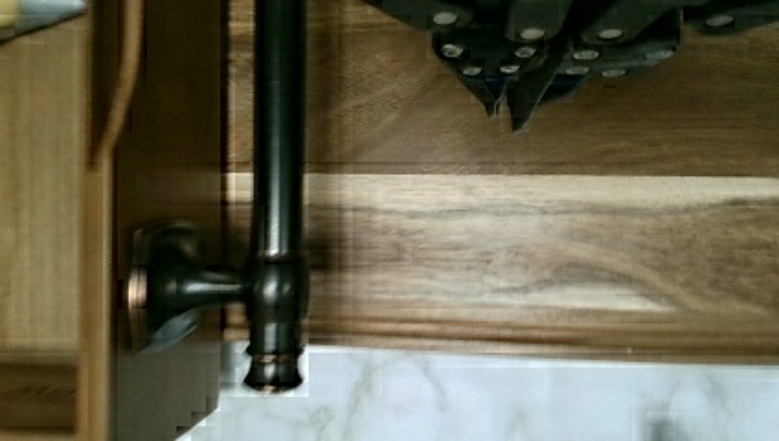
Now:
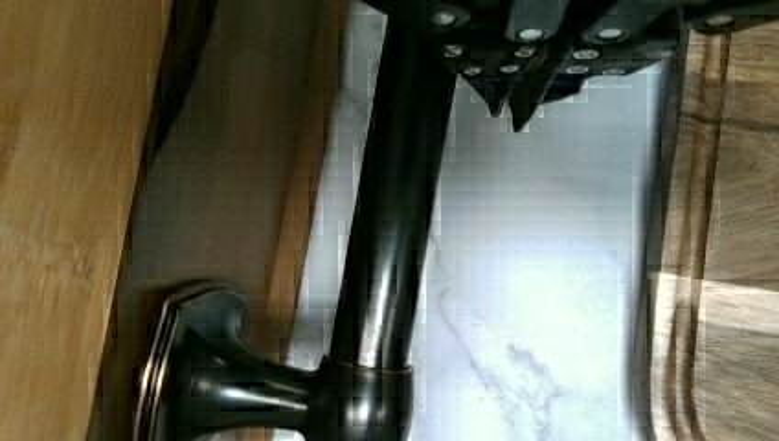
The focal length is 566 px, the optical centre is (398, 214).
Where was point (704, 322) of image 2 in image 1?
hidden
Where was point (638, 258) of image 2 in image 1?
hidden
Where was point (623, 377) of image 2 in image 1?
hidden
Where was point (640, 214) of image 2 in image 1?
hidden
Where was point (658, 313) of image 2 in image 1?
hidden
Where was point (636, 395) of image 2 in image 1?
hidden
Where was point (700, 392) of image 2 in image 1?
hidden
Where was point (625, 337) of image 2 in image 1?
hidden
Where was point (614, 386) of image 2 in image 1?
hidden
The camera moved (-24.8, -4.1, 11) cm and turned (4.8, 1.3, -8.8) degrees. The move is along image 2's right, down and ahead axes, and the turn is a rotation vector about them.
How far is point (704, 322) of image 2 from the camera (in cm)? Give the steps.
In image 1: hidden, so can't triangulate
Depth ~ 19.9 cm
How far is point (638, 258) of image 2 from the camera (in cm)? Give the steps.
In image 1: hidden, so can't triangulate
Depth ~ 21.4 cm
